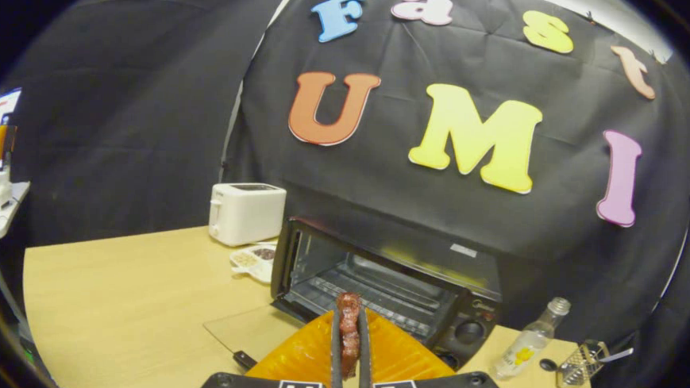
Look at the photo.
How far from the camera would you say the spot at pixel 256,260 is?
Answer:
559 millimetres
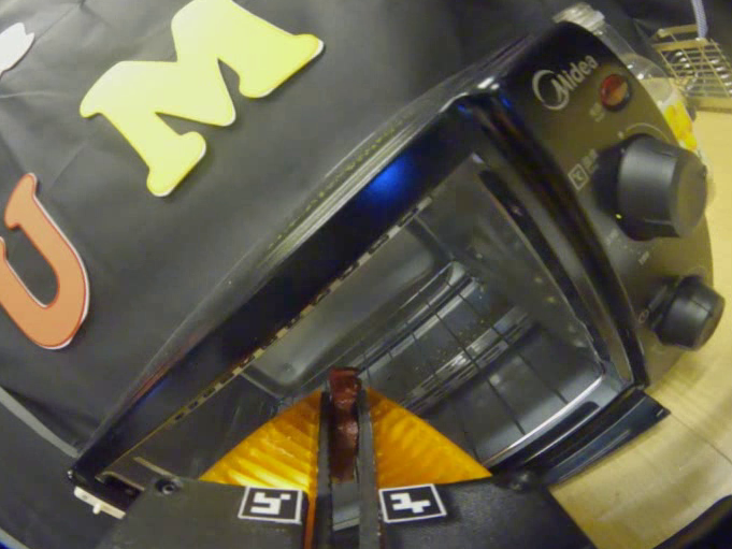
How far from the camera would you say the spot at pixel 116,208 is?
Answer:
406 millimetres
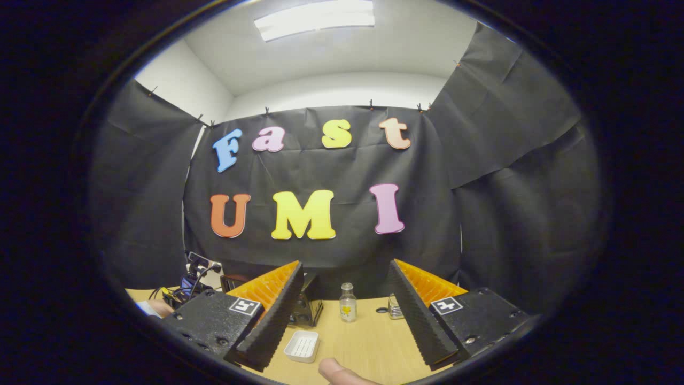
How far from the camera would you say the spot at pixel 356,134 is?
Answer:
1049 millimetres
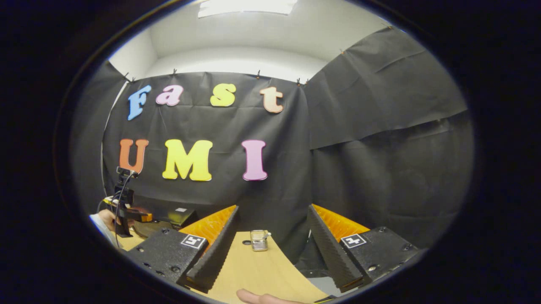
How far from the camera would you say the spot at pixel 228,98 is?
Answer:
917 millimetres
